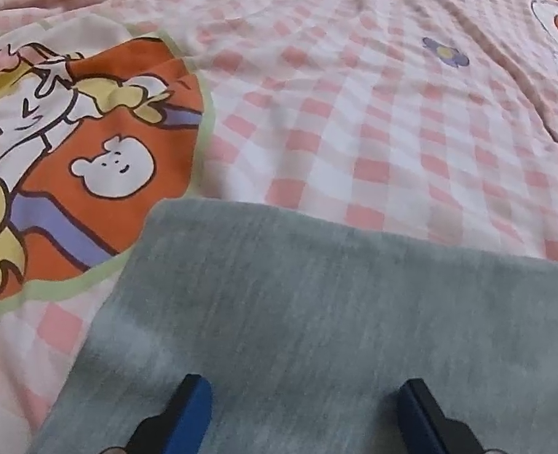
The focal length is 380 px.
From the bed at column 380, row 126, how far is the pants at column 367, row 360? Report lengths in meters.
The distance is about 0.150 m.
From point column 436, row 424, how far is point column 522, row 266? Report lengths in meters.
The distance is about 0.095 m.
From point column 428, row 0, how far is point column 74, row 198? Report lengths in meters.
The distance is about 0.595 m.
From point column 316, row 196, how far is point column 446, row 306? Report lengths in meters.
The distance is about 0.072 m.
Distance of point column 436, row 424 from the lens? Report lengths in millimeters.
About 80 mm from the camera.
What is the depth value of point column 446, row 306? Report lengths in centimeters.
I'd estimate 12.5 cm.
